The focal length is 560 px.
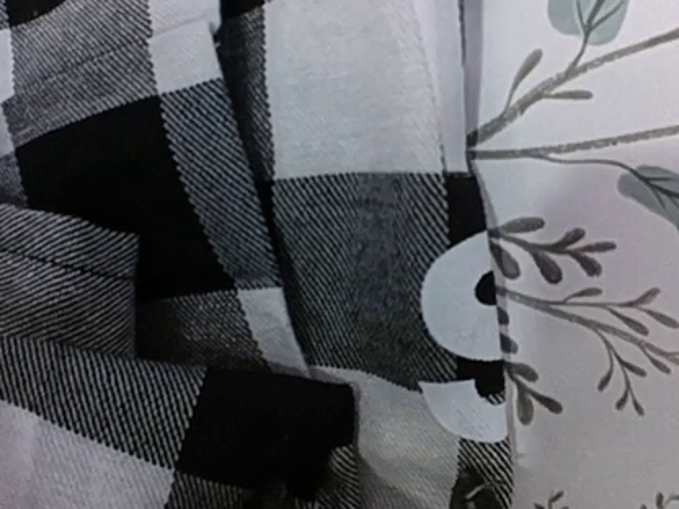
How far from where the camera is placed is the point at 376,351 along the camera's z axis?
9.2 cm

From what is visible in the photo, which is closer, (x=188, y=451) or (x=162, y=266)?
(x=188, y=451)

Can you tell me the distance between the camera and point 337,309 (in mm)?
97

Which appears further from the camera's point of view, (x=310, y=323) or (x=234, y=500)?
(x=310, y=323)

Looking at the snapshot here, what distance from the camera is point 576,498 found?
0.093m

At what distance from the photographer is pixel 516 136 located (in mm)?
92

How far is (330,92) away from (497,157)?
0.102 ft

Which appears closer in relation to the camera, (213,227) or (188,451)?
(188,451)

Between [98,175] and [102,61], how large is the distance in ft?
0.077

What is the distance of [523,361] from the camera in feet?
0.313

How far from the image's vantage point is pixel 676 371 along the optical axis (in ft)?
0.278

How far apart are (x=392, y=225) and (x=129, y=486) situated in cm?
5.6

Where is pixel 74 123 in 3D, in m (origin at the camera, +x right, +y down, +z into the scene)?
(-0.052, -0.025, 0.099)

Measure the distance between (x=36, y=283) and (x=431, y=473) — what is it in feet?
0.250

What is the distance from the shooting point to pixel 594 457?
0.092 metres

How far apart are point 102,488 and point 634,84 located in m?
0.106

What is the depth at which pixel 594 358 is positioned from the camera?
0.296 ft

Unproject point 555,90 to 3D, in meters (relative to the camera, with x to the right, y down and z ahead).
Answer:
(0.038, -0.028, 0.089)

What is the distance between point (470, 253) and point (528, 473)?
0.047m

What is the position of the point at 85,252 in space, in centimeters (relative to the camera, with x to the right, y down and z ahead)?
(-4.5, 0.0, 9.1)

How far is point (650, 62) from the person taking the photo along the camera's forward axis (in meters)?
0.082
